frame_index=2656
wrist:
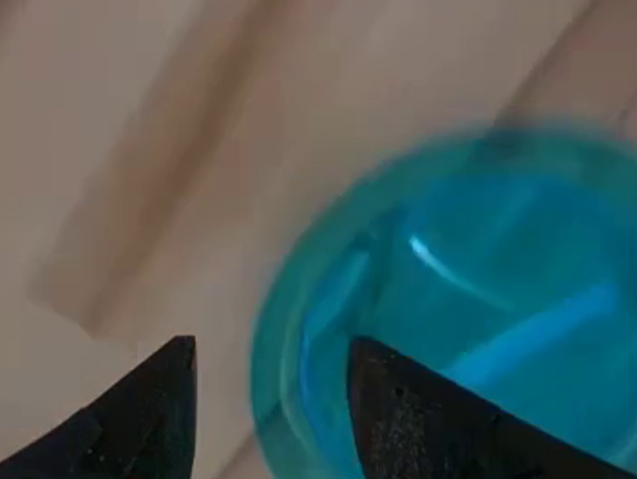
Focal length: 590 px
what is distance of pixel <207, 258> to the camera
Maybe 19.4 centimeters.
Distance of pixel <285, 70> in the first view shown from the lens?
I'd say 18.6 centimeters.
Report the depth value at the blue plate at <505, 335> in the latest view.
The camera is 21.1 centimeters from the blue plate at <505, 335> in the latest view.
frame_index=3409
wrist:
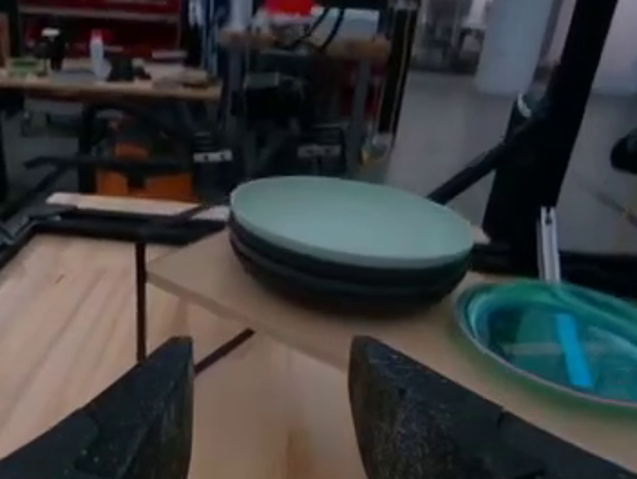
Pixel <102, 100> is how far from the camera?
Approximately 275.1 centimeters.
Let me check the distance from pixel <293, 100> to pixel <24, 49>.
Around 342.3 centimeters.
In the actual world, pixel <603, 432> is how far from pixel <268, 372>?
Looks like 33.6 centimeters.
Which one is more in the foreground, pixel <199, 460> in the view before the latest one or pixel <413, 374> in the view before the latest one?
That would be pixel <413, 374> in the view before the latest one.
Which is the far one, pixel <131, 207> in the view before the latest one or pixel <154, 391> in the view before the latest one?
Pixel <131, 207> in the view before the latest one.
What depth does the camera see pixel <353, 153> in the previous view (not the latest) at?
Maybe 19.4 centimeters.
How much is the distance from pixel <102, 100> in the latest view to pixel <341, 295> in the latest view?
Estimated: 265.9 centimeters.
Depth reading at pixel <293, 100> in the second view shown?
About 69.1 centimeters from the camera.
